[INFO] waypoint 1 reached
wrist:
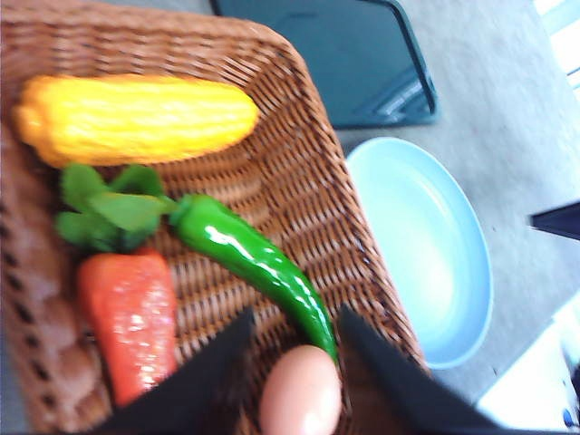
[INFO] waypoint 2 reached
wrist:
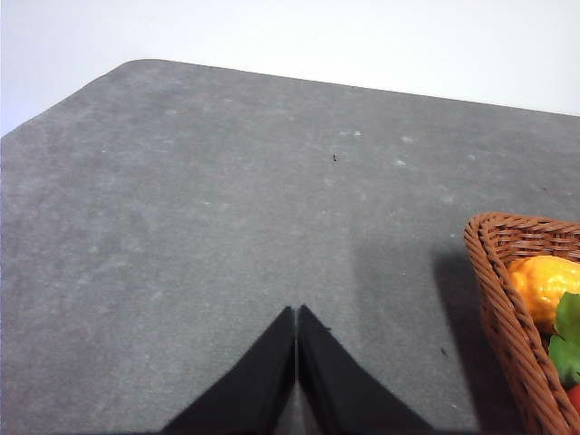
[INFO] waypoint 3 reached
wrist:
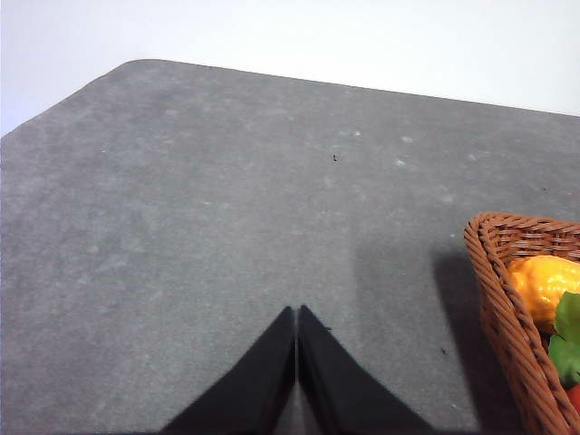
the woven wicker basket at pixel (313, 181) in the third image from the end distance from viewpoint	27.8 centimeters
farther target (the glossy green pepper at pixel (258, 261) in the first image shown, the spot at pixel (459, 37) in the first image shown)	the spot at pixel (459, 37) in the first image shown
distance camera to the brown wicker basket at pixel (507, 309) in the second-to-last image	21.2 centimeters
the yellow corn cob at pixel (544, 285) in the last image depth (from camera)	24.5 centimeters
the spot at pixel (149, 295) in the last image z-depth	27.8 centimeters
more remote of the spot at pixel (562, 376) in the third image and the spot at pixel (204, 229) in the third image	the spot at pixel (204, 229) in the third image
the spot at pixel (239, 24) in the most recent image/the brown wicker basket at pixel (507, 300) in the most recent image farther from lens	the spot at pixel (239, 24) in the most recent image
